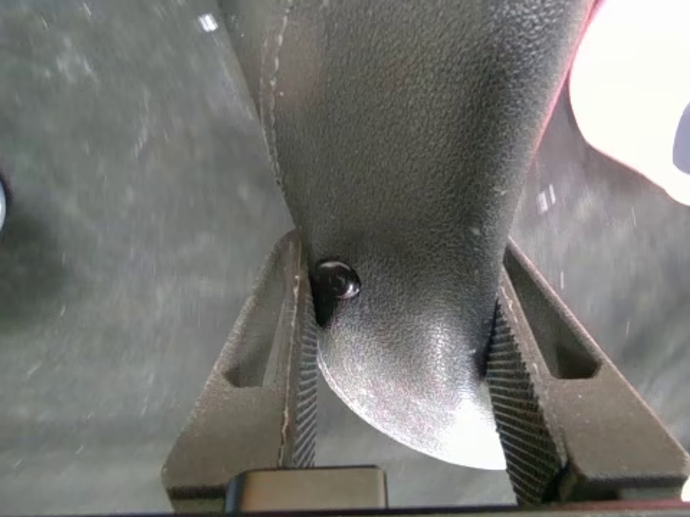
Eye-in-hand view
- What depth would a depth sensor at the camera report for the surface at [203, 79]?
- about 15.8 cm
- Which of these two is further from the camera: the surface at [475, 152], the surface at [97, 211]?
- the surface at [97, 211]
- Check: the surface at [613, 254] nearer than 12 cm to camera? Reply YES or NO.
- NO
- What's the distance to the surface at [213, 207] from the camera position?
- about 18.3 cm
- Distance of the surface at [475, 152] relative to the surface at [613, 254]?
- about 25.3 cm
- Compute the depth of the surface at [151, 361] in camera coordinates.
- about 21.3 cm
